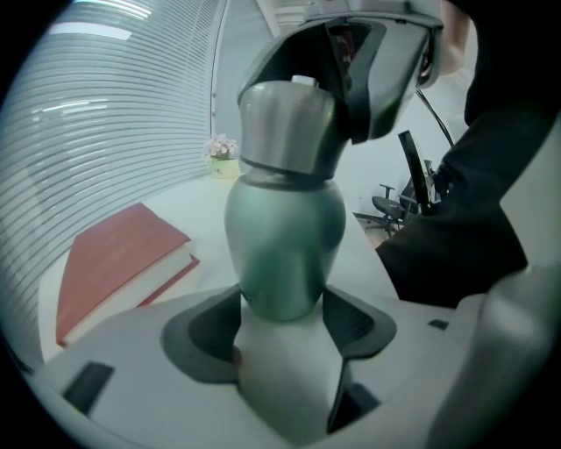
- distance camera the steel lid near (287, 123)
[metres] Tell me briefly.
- The steel lid near (287, 123) lies at roughly 0.041 m from the camera.
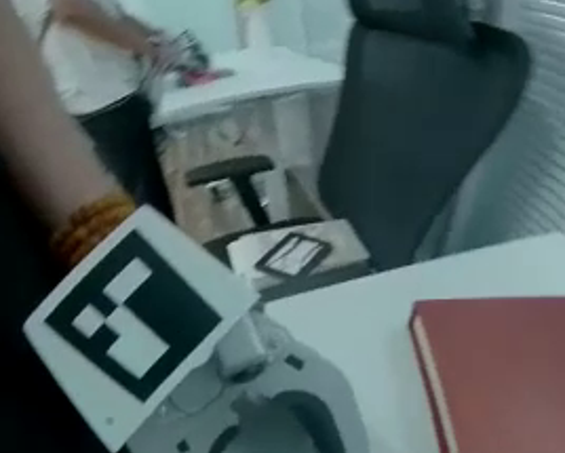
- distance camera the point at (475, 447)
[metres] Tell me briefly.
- The point at (475, 447) lies at roughly 0.152 m from the camera.
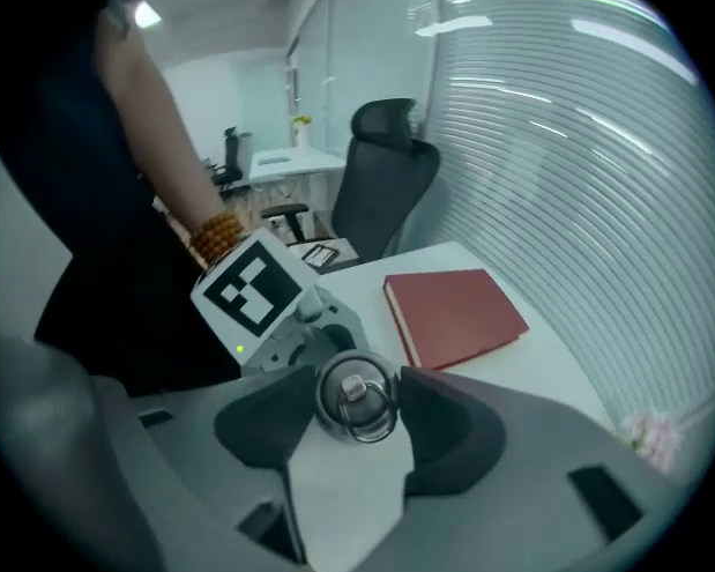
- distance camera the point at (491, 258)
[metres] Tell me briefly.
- The point at (491, 258) lies at roughly 0.425 m from the camera.
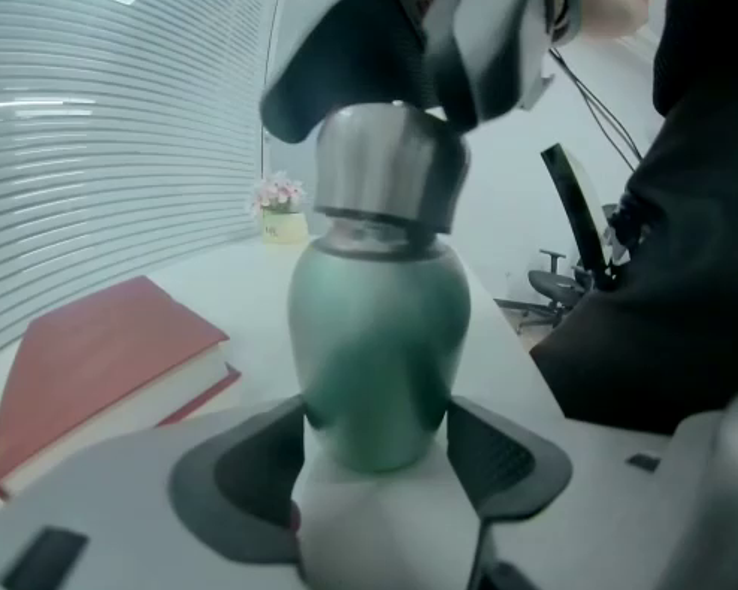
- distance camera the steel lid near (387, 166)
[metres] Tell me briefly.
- The steel lid near (387, 166) lies at roughly 0.050 m from the camera.
